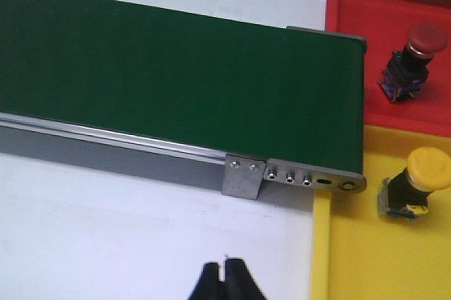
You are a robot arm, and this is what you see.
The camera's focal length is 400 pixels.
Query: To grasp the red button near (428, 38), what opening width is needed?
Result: ~1.4 in
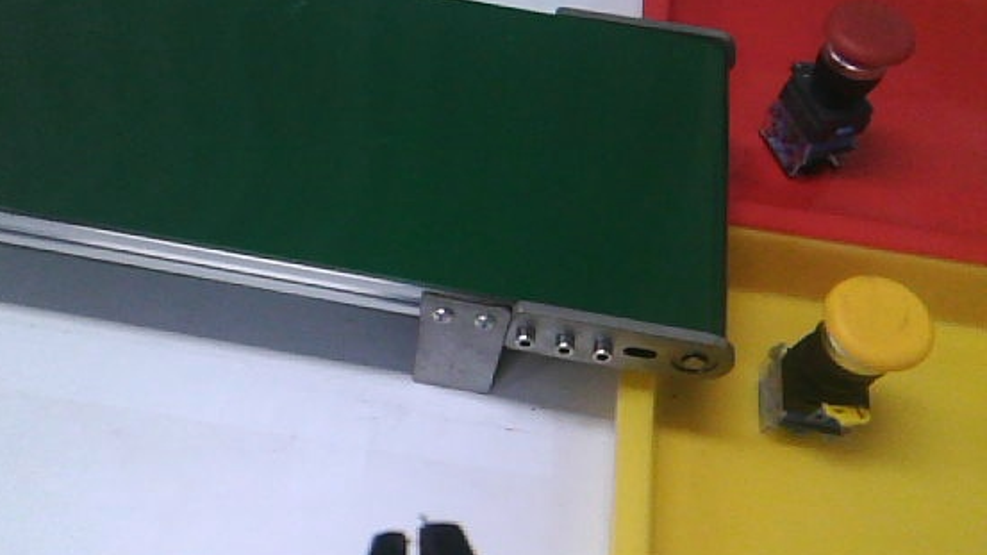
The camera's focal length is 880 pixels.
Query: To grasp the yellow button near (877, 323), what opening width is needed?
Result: ~1.4 in
